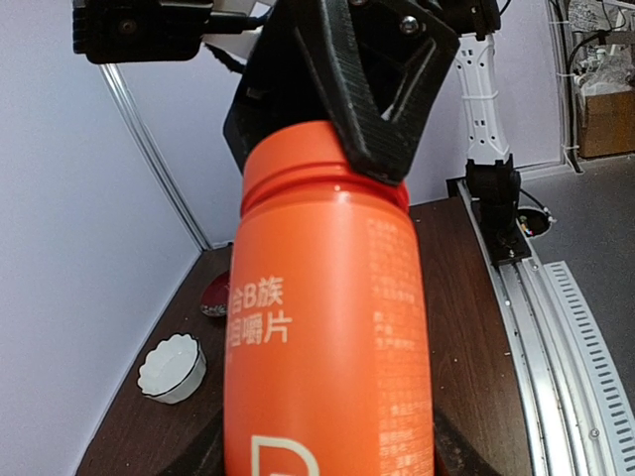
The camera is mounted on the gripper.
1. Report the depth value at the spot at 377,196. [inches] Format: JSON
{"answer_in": 3.1}
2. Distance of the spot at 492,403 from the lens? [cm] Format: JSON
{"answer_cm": 32.6}
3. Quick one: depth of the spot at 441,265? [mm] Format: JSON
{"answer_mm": 544}
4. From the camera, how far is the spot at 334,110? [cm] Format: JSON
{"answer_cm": 7.8}
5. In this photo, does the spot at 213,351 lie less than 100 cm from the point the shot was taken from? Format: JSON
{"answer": true}
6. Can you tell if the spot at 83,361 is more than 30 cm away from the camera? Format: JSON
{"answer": true}
